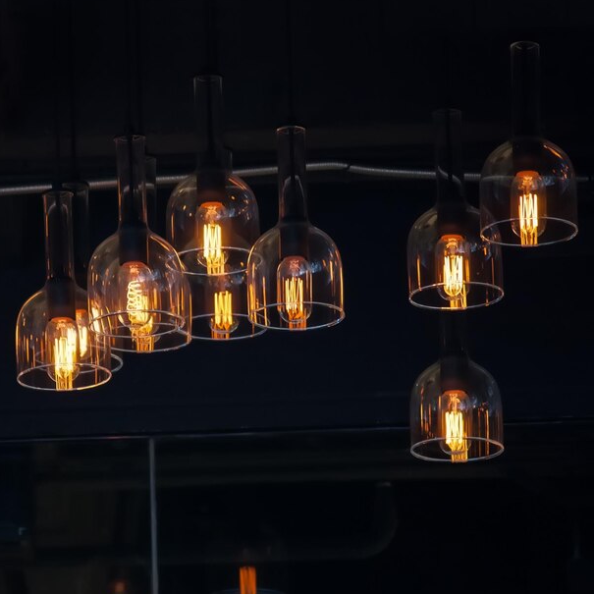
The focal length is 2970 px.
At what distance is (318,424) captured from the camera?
8122 mm

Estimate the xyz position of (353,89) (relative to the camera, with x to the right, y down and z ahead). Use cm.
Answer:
(14, -49, 705)

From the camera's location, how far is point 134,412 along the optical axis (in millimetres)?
8095

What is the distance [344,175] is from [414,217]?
0.91ft

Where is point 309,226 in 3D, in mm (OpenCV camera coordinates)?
(22, -123, 5181)

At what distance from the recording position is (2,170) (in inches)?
303

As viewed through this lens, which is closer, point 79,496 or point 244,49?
point 244,49

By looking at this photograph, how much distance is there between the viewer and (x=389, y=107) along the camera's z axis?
7216 mm

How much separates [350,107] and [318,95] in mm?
155

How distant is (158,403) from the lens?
8095mm

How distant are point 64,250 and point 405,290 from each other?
9.27ft

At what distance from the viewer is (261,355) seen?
8.12m

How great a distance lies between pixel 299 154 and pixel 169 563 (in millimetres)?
3072

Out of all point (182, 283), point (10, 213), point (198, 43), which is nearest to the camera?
point (182, 283)

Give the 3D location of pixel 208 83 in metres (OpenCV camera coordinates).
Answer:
(-0.15, -0.37, 5.16)

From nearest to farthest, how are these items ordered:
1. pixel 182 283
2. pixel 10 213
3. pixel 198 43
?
pixel 182 283 < pixel 198 43 < pixel 10 213

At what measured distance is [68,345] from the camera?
5374mm

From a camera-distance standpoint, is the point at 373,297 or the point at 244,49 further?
the point at 373,297

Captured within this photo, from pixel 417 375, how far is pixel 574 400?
43 cm

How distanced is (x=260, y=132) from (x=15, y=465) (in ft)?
4.33

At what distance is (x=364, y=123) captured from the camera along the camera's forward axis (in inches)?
290

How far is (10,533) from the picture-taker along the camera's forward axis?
8088 millimetres
